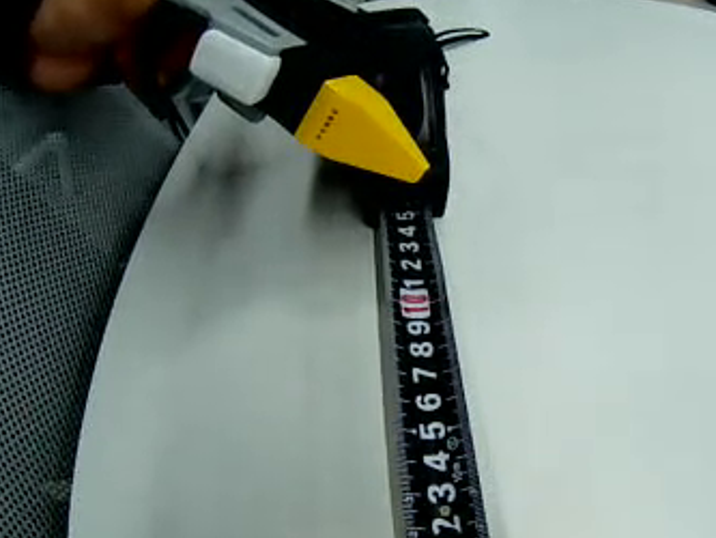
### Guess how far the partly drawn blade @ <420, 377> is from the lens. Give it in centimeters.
It's roughly 13.6 centimeters from the lens.

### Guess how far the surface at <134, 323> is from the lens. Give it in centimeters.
It's roughly 20.7 centimeters from the lens.

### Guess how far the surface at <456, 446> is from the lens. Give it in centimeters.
It's roughly 11.9 centimeters from the lens.

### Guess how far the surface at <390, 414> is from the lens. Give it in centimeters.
It's roughly 14.1 centimeters from the lens.

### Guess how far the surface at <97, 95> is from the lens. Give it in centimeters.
It's roughly 26.2 centimeters from the lens.

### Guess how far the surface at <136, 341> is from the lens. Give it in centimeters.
It's roughly 20.0 centimeters from the lens.

